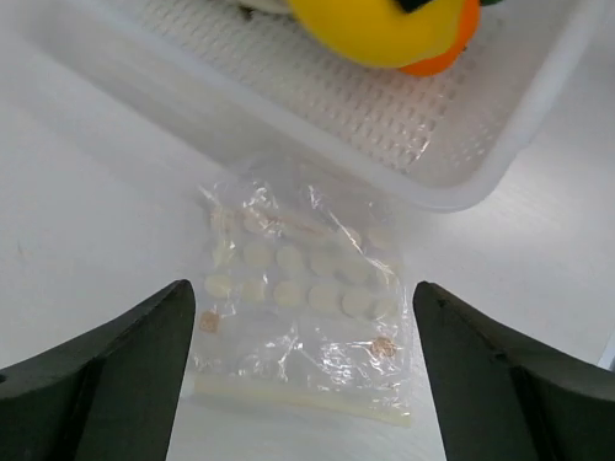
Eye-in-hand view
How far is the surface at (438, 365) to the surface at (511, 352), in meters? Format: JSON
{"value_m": 0.04}
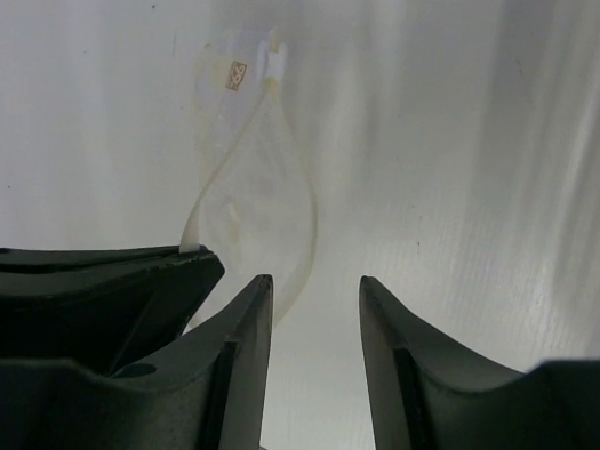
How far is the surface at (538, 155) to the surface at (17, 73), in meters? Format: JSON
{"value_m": 0.44}
